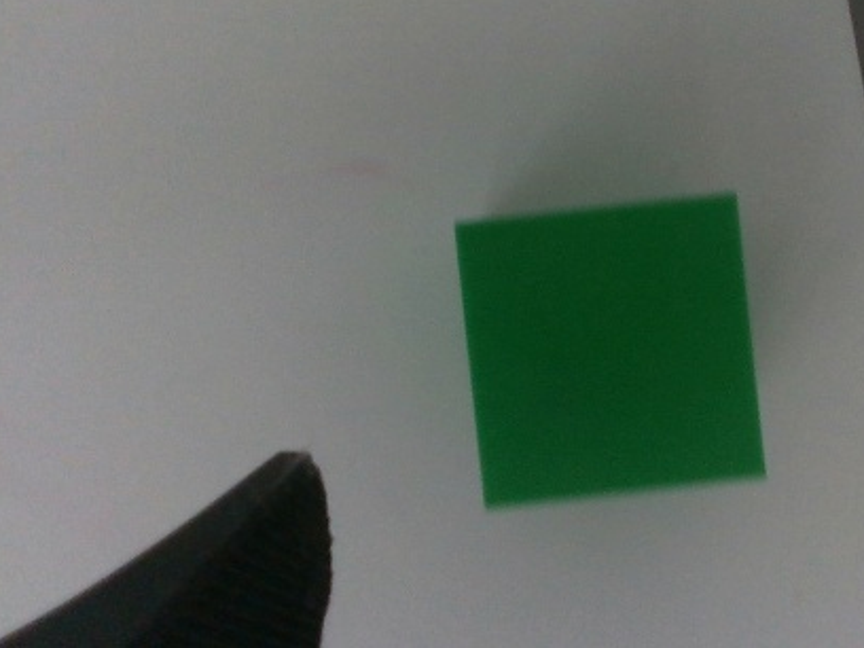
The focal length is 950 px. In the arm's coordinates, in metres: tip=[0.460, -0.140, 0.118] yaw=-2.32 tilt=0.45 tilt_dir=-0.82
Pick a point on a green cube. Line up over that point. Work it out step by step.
Green cube: at (608, 348)
Where the gripper would land: (595, 486)
Gap right in the image ≈ 0.002 m
Gap up in the image ≈ 0.023 m
Image right, in the arm's axes = (cos(yaw), sin(yaw)) = (cos(-2.32), sin(-2.32)) = (-0.681, -0.732)
Image up, in the arm's axes = (-sin(yaw), cos(yaw)) = (0.732, -0.681)
Move = gap right · image right + gap up · image up = 0.002 · (-0.681, -0.732) + 0.023 · (0.732, -0.681) = (0.015, -0.017) m
Goal = tip + move = (0.460, -0.140) + (0.015, -0.017) = (0.475, -0.157) m
Length of the move = √(0.015² + (-0.017)²) = 0.023 m
Lined up before moving (within 0.02 m)? 0.023 ≥ 0.02, so no
